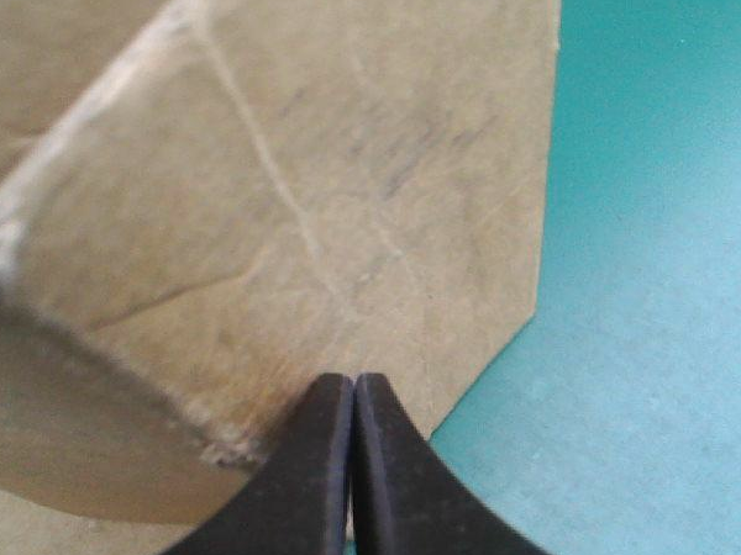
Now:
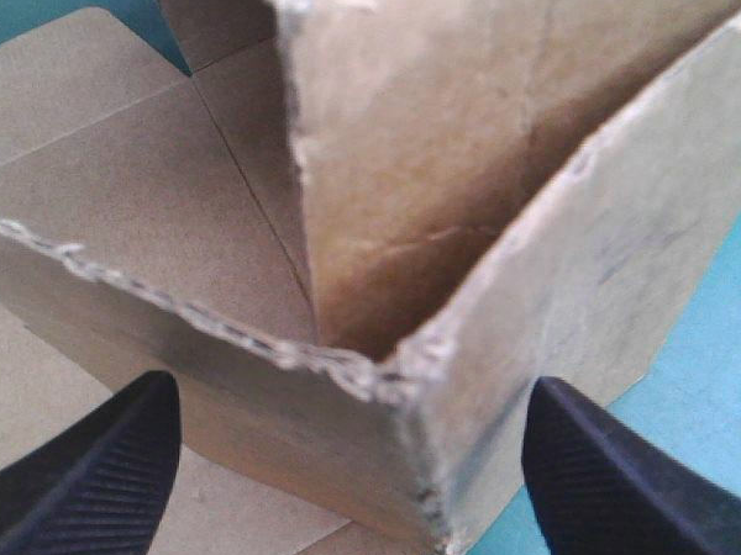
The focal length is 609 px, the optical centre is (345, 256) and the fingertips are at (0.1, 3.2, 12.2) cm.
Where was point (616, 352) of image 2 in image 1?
[476, 284]
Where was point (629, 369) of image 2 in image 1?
[506, 305]
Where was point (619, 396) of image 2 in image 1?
[510, 338]
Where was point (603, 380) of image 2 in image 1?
[476, 319]
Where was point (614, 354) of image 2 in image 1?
[474, 287]
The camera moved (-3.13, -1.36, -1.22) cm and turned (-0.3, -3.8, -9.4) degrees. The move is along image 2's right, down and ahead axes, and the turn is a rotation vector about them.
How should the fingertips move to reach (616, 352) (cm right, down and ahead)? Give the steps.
In image 1: (476, 284)
Lens distortion: small
Corrected for the turn = (476, 284) rotated by (0.3, 3.8, 9.4) degrees = (512, 306)
Shift in x = 512 - 616 = -104 px
Pixels from centre = 512 - 345 = 167 px
Depth = (focal length * move right - pixels from centre * move ahead) / shift = (609 * (-3.13) - 167 * (-1.22)) / (-104) = (-1906.17 - (-203.74)) / (-104) = -1702.43 / (-104) = 16.4 cm
Right of the camera = (x - centre x) * depth / focal length = (616 - 345) * 16.4 / 609 = 7.3 cm
Down from the camera = (y - centre y) * depth / focal length = (352 - 256) * 16.4 / 609 = 2.6 cm
Offset = (right, down, depth) - fingertips = (7.3, 2.6, 16.4) - (0.1, 3.2, 12.2) = (7.2, -0.6, 4.2) cm
Would closing now pinch that exact spot? no
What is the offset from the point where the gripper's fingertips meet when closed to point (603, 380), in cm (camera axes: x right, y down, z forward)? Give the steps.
In image 1: (476, 319)
Lens distortion: small
Corrected for the turn = (476, 319) rotated by (0.3, 3.8, 9.4) degrees = (507, 341)
Shift in x = 507 - 603 = -96 px
Pixels from centre = 507 - 345 = 162 px
Depth = (focal length * move right - pixels from centre * move ahead) / shift = (609 * (-3.13) - 162 * (-1.22)) / (-96) = (-1906.17 - (-197.64)) / (-96) = -1708.53 / (-96) = 17.8 cm
Right of the camera = (x - centre x) * depth / focal length = (603 - 345) * 17.8 / 609 = 7.5 cm
Down from the camera = (y - centre y) * depth / focal length = (380 - 256) * 17.8 / 609 = 3.6 cm
Offset = (right, down, depth) - fingertips = (7.5, 3.6, 17.8) - (0.1, 3.2, 12.2) = (7.4, 0.4, 5.6) cm
Would closing now pinch that exact spot? no
